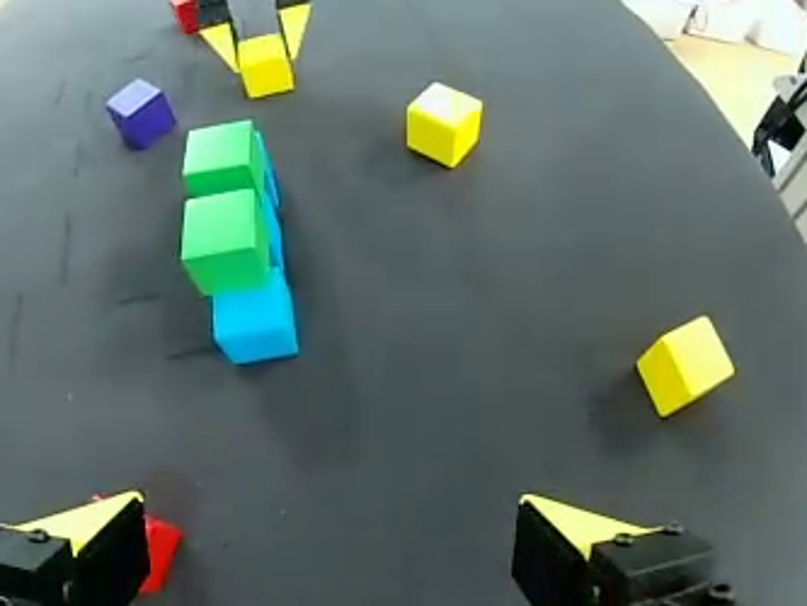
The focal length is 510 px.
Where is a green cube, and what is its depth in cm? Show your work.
Position in the image: (226, 258)
Endpoints: (217, 194), (231, 289)
Apparent size = sqrt((231 - 217)**2 + (289 - 194)**2) = 96 px
Actual size ~ 3.9 cm
Distance from the camera = focal length * actual size / apparent size = 510 * 3.9 / 96 = 20.7 cm
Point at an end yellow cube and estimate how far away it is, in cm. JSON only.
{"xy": [265, 56], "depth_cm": 28.8}
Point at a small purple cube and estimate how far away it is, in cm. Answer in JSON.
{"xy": [141, 112], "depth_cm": 28.5}
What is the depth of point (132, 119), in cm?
28.4
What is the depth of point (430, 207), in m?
0.258
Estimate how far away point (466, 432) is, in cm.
20.5
